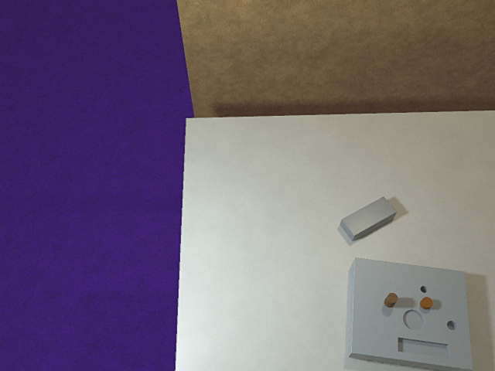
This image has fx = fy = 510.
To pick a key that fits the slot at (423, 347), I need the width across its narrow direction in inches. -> 1.0 in
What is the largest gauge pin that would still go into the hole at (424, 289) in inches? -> 0.5 in
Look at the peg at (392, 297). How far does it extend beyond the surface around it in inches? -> 1.2 in
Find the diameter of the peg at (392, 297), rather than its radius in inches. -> 0.8 in
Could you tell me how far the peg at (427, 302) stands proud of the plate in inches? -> 0.6 in
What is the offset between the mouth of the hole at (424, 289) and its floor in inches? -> 0.6 in
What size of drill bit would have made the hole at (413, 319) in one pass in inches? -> 1.6 in
